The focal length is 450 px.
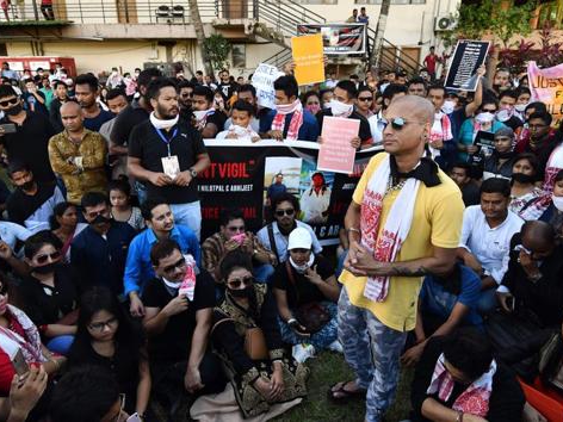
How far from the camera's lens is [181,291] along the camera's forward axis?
3389 millimetres

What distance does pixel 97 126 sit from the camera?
5.57 meters

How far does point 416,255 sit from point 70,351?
227cm

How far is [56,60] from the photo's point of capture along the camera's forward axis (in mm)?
21478

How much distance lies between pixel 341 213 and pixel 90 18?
2267cm

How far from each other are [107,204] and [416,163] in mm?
2850

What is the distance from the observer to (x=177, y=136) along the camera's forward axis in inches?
165

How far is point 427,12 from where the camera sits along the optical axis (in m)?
21.1

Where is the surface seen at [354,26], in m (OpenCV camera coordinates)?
(3.07, -7.70, 18.74)

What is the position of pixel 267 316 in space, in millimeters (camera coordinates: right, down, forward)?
(-109, 845, 3601)

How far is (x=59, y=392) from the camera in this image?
219 cm

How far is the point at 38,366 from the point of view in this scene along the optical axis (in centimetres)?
268

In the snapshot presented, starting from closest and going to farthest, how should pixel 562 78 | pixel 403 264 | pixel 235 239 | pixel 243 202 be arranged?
pixel 403 264, pixel 235 239, pixel 243 202, pixel 562 78

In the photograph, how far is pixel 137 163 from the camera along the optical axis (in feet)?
13.6

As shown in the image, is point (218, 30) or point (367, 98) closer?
point (367, 98)

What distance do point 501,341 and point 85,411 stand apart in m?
3.26

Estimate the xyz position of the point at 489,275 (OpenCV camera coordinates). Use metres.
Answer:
(1.96, 0.61, 4.22)

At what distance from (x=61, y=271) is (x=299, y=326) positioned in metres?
2.07

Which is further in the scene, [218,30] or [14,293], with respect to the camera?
[218,30]

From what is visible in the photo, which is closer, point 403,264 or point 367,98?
point 403,264

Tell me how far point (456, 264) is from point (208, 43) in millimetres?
19008

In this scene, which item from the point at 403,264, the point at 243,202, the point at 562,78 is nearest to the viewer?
the point at 403,264

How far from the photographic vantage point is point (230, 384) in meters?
3.59
